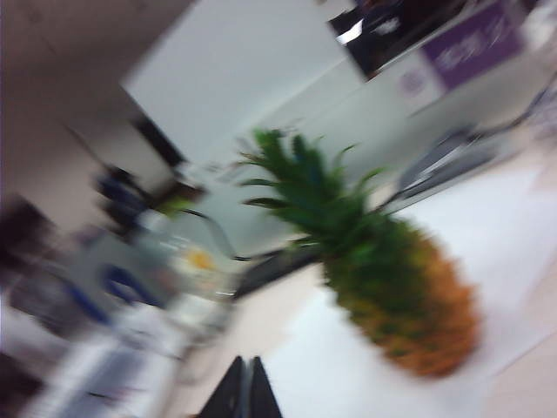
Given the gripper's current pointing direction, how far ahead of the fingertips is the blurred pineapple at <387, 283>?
approximately 14.2 centimeters

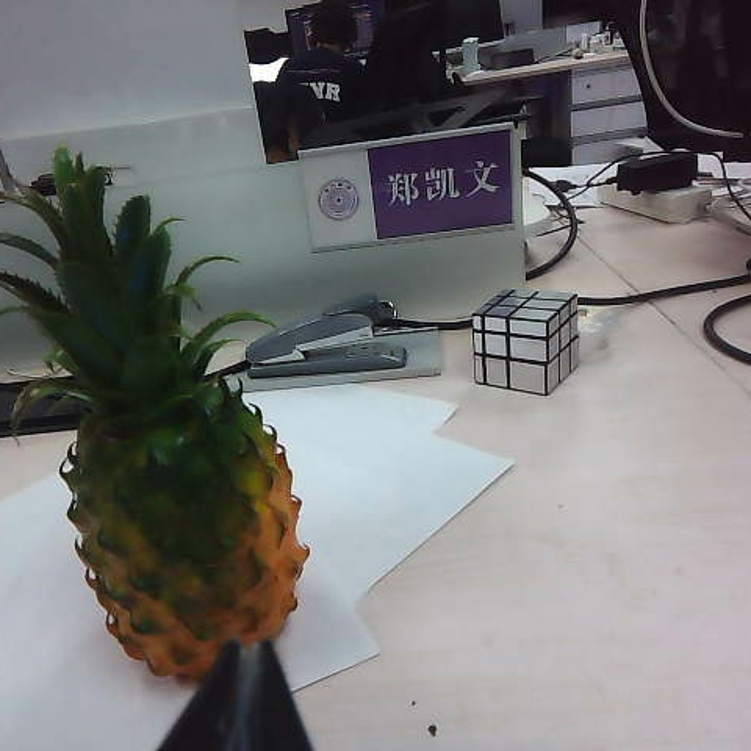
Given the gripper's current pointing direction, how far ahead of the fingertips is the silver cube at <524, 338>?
approximately 37.8 centimeters

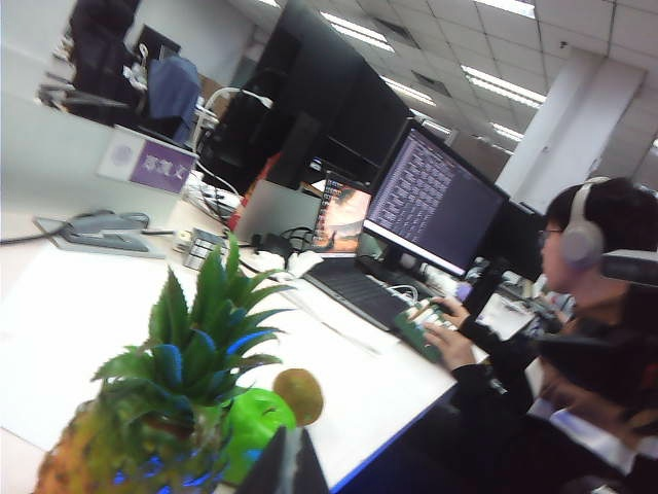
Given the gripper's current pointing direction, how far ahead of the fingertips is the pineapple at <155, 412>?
approximately 11.7 centimeters

